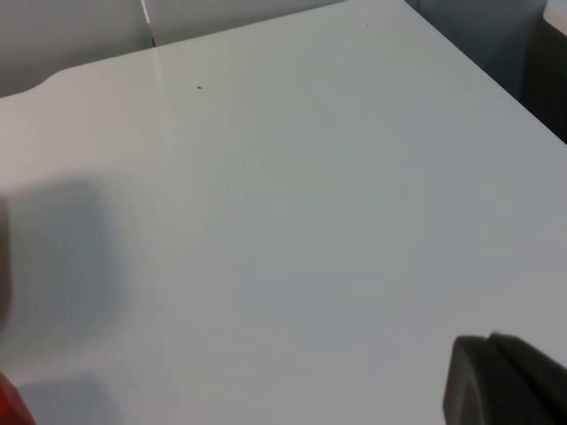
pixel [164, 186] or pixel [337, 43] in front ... pixel [164, 186]
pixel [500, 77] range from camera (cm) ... 96.6
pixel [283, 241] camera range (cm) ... 50.8
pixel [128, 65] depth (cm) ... 72.7
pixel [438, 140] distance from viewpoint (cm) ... 58.7
